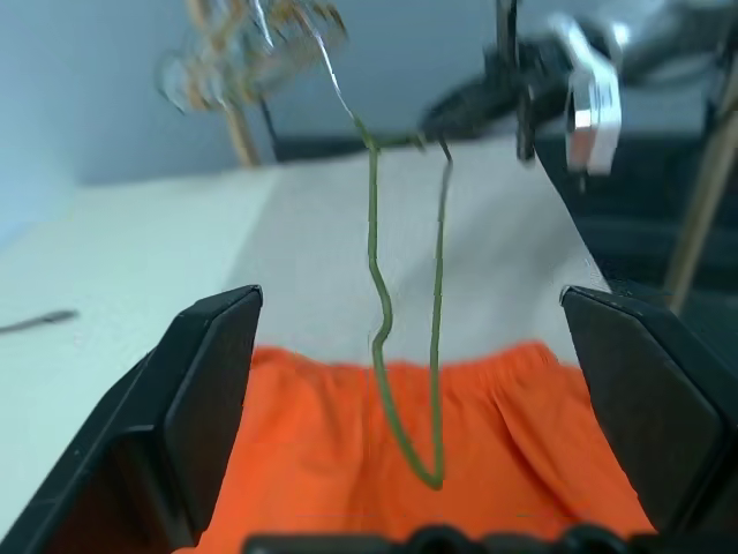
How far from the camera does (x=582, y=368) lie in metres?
0.099

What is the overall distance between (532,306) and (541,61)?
0.208 m

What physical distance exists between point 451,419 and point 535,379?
67mm

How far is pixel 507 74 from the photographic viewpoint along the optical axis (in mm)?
320

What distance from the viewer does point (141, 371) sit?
0.068 meters

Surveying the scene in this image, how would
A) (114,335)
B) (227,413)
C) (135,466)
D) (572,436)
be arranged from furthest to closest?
(114,335), (572,436), (227,413), (135,466)

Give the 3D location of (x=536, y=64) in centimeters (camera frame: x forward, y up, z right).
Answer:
(31.1, 14.7, 11.7)

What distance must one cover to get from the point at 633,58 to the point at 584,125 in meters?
0.105

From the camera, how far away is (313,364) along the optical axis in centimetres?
37.8

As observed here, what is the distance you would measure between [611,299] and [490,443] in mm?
232

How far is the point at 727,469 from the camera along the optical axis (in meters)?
0.061

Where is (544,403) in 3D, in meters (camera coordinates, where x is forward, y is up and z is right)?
(0.298, -0.082, 0.117)

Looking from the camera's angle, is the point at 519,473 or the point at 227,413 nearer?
the point at 227,413

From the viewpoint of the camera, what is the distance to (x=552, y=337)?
1.273ft

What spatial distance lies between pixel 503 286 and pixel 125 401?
419 millimetres

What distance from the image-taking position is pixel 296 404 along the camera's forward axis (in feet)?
1.042

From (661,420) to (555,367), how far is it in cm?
27.3

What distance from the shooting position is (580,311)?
10.0 centimetres

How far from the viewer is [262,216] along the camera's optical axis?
681 millimetres

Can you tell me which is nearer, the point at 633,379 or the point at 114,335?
the point at 633,379

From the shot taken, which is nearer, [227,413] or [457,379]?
[227,413]

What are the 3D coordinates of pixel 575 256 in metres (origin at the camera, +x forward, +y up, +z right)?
(0.463, 0.022, 0.213)

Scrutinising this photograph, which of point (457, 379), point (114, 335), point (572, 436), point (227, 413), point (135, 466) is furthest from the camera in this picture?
point (114, 335)
